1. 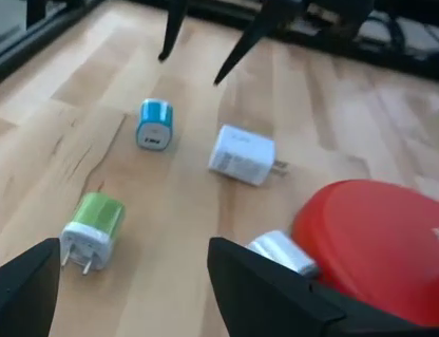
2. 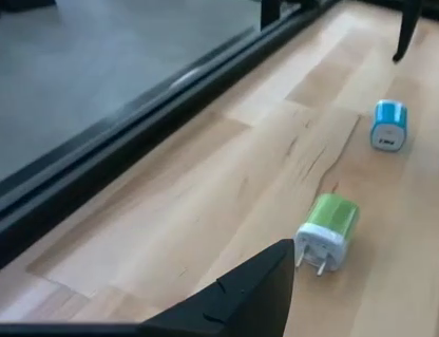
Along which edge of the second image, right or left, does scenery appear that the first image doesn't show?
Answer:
left
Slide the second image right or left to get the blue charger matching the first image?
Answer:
left
